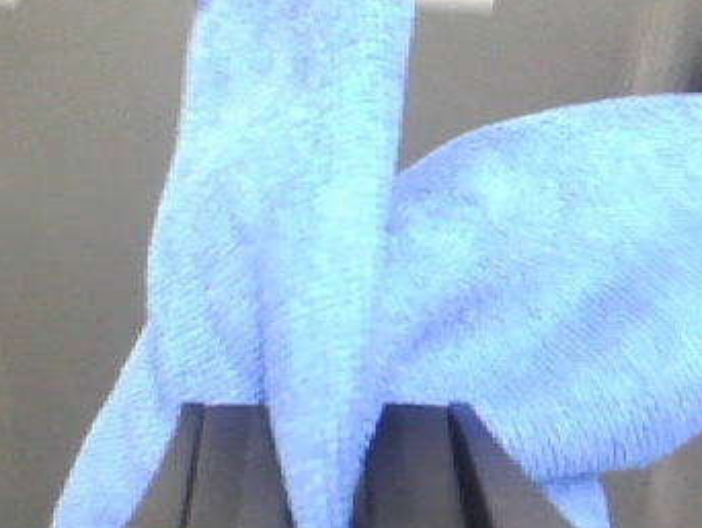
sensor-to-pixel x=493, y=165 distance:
14.9 centimeters
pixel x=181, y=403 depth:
11.2 centimeters
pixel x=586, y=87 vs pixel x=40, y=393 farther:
pixel x=586, y=87
